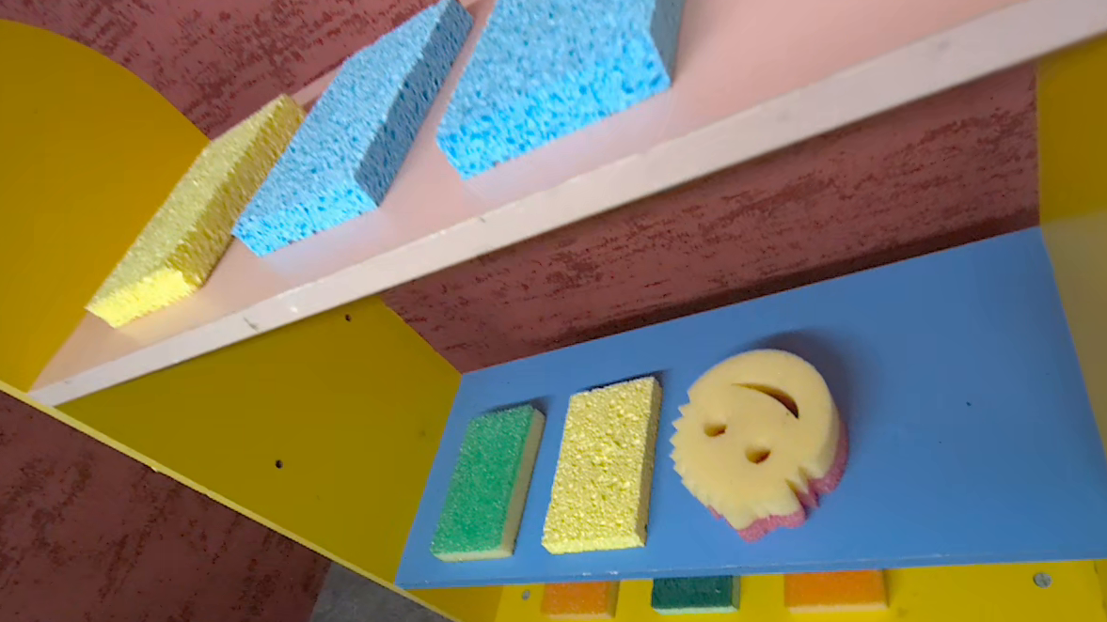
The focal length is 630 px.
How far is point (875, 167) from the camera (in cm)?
52.7
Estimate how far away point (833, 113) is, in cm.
14.7
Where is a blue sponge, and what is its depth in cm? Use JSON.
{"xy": [331, 175], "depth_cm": 23.3}
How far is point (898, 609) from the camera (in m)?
0.444
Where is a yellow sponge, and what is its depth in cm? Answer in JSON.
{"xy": [175, 254], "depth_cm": 27.3}
